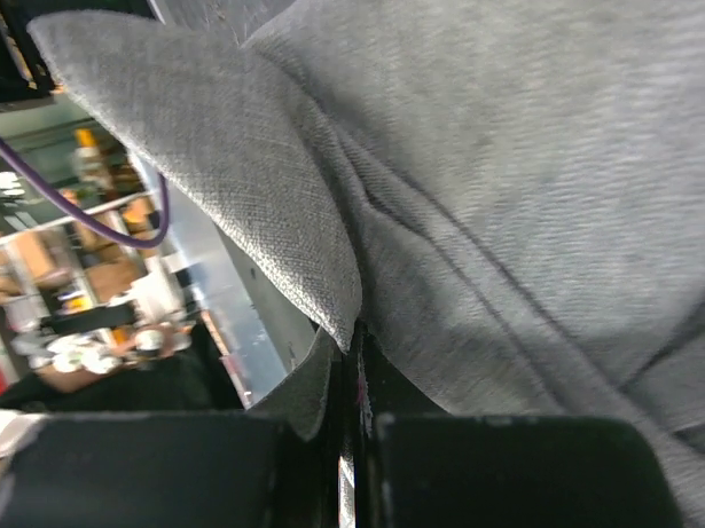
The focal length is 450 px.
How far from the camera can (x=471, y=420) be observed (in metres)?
0.034

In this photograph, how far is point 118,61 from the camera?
11.3 centimetres

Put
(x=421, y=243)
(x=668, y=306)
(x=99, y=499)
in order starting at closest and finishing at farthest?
(x=99, y=499), (x=668, y=306), (x=421, y=243)

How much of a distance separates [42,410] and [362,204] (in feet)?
3.109

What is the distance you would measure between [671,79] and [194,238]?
20.04 inches

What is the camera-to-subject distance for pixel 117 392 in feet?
3.075

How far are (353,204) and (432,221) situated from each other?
26mm

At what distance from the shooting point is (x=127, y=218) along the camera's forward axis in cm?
334.9

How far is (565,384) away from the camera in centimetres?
10.1

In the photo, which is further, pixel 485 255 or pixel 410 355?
pixel 410 355

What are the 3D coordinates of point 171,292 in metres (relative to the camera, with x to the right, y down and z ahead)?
(-0.373, 0.059, 0.922)

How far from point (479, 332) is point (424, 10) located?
78 millimetres

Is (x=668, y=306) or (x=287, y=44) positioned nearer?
(x=668, y=306)

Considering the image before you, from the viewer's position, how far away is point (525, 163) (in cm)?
8.7

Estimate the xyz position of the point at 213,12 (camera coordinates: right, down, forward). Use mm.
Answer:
(-60, -109, 194)

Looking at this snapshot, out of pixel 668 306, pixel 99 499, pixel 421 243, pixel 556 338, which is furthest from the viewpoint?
pixel 421 243

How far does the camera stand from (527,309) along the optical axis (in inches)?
4.02

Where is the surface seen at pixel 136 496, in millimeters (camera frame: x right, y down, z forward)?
(-15, 16, 30)

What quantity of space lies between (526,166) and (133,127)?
0.300ft

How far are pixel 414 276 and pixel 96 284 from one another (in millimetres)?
3527

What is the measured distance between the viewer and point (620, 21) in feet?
0.208

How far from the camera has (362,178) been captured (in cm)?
13.2

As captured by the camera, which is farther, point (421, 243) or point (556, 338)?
point (421, 243)
